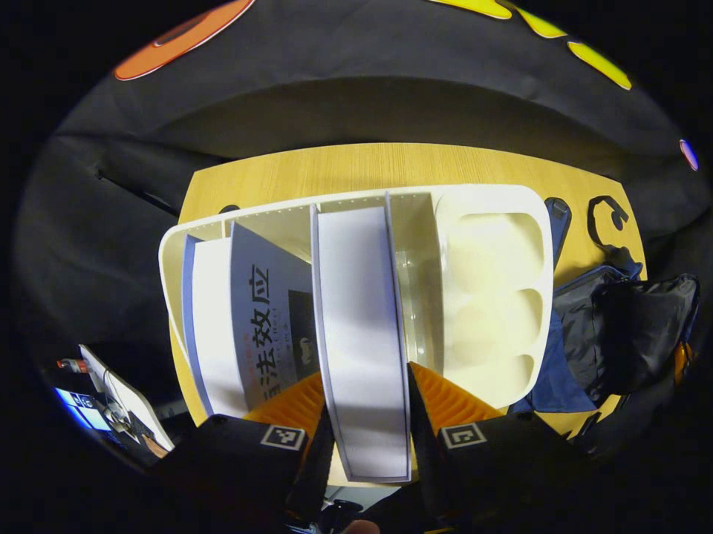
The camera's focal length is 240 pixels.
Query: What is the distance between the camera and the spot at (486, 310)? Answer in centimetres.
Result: I'd estimate 15.8cm.
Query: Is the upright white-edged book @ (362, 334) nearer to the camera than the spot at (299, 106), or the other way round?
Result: I'd say the upright white-edged book @ (362, 334).
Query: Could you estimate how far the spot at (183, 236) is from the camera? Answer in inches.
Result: Close to 6.8in.
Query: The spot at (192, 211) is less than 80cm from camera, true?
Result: yes
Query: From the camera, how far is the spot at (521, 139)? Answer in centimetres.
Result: Estimated at 28.9cm.
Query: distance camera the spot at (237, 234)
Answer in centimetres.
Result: 10.2cm or so.
